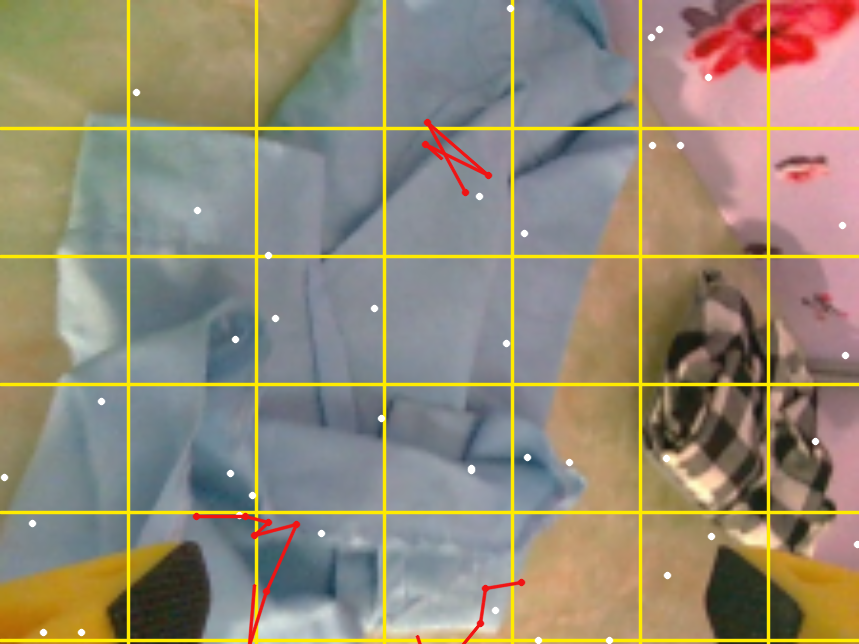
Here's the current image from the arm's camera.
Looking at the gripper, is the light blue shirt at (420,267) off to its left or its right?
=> left
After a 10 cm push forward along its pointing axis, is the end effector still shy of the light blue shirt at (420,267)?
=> yes
